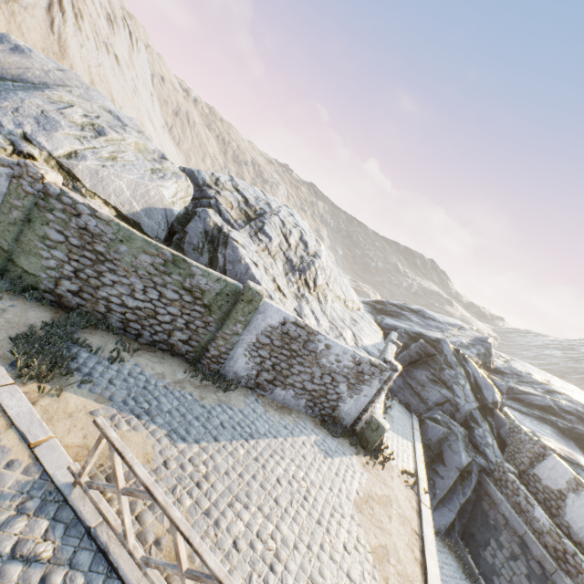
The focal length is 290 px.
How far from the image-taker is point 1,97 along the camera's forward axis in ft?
28.1

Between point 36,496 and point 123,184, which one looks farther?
point 123,184

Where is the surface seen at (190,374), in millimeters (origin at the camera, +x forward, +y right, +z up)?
(8922, -3109, -2523)

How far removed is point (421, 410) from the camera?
17.1 meters

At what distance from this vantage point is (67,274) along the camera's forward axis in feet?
26.3

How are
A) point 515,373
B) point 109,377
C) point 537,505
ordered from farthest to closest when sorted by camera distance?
1. point 515,373
2. point 537,505
3. point 109,377

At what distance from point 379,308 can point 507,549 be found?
1978 cm

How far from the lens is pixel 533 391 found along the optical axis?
2358 cm

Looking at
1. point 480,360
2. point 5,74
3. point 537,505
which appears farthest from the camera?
point 480,360

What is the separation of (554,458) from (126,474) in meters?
18.7

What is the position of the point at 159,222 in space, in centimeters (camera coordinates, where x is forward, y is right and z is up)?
(1122, -510, 268)

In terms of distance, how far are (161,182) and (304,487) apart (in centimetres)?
1121

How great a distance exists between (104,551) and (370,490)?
730cm

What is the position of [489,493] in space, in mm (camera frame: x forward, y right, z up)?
(14656, 9916, -10099)

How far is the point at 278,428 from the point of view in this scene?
29.7 ft

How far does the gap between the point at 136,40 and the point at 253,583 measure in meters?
81.5

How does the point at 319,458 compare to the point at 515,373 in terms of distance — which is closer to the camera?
the point at 319,458

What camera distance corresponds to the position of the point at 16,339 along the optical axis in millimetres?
6301

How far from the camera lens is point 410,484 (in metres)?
10.2

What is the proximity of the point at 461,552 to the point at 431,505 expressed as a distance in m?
2.08

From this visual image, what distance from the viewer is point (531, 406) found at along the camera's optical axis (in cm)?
2248

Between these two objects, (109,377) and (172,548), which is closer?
(172,548)

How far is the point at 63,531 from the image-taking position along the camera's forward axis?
4.18 metres
